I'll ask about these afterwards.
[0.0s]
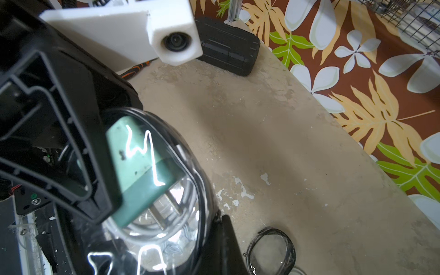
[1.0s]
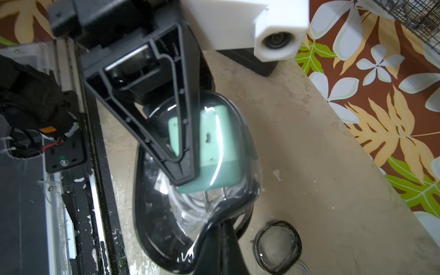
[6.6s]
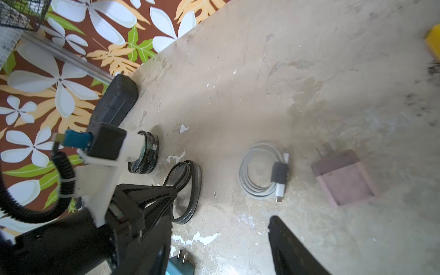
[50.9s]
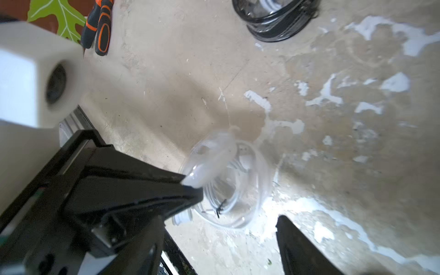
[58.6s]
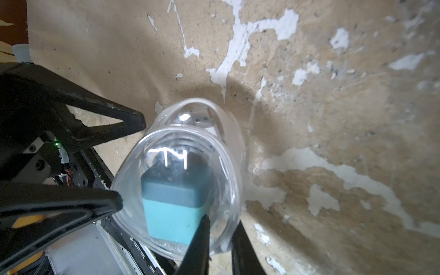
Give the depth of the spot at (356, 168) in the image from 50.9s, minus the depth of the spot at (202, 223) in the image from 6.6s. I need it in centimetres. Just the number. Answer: -13.1
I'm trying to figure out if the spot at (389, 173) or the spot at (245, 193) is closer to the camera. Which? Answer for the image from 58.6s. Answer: spot at (389, 173)
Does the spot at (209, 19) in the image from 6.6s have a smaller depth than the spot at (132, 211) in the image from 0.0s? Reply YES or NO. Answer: NO
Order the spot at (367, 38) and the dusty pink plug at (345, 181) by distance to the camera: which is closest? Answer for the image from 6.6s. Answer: dusty pink plug at (345, 181)
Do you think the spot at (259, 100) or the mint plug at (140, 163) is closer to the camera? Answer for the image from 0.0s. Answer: mint plug at (140, 163)
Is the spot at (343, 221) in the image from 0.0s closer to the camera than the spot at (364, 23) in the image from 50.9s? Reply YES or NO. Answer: NO
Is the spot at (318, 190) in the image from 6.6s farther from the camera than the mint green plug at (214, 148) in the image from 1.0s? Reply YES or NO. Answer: YES
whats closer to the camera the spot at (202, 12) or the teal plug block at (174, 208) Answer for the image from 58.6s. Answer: teal plug block at (174, 208)
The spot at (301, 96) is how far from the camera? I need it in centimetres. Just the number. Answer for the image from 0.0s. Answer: 53.5
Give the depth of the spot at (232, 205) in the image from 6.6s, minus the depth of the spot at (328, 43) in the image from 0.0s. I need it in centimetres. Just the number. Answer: -21.6
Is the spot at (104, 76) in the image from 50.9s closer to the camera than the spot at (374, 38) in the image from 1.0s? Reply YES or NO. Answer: YES
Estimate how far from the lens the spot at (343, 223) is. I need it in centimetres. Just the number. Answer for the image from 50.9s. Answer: 13.3
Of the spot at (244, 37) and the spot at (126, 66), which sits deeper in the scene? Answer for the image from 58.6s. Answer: spot at (126, 66)
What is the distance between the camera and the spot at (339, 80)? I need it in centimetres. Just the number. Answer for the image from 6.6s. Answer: 20.0
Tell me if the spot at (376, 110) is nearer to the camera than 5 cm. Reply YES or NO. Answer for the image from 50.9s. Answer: NO
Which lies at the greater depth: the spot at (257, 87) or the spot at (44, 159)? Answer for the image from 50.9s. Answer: spot at (257, 87)
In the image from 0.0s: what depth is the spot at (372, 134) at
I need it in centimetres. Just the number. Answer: 45.6
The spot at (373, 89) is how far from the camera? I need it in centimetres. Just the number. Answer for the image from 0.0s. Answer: 41.3
